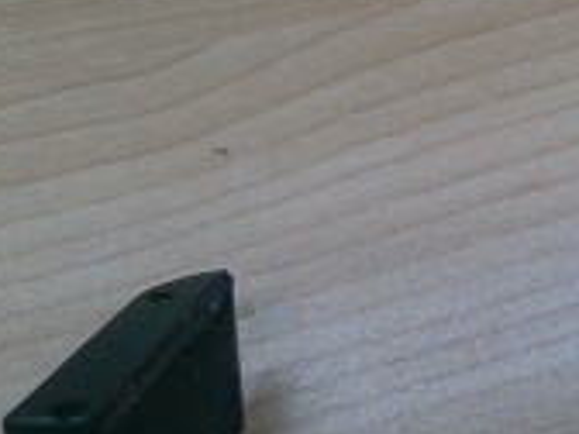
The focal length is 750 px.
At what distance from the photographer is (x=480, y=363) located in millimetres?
103

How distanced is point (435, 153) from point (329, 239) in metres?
0.024

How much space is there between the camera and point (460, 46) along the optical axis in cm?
13.7

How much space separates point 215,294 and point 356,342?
0.028 metres

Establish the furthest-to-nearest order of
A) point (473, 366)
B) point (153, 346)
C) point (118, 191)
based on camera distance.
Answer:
point (118, 191) > point (473, 366) > point (153, 346)

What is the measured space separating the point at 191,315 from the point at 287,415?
29mm

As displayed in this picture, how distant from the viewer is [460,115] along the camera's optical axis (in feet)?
0.420

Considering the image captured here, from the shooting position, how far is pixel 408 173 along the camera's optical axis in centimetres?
12.3

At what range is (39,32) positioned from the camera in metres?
0.154

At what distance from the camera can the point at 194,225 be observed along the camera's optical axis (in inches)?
4.87

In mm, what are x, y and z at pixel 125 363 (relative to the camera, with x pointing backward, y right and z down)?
(-72, -15, 14)

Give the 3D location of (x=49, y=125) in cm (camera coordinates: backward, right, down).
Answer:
(-14.0, -4.0, -1.5)

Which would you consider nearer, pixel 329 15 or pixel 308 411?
pixel 308 411

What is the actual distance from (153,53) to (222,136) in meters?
0.025

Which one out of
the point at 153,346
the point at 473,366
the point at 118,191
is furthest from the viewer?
the point at 118,191

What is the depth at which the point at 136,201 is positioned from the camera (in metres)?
0.128

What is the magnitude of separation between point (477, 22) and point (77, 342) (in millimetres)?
89

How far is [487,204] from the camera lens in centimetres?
11.7

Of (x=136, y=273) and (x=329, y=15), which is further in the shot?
(x=329, y=15)

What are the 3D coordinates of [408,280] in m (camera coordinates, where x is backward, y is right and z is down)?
(-0.112, 0.018, 0.010)

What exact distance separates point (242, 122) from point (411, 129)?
0.096 feet

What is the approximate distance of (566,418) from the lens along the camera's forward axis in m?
0.096

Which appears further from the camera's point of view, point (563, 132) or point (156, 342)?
point (563, 132)
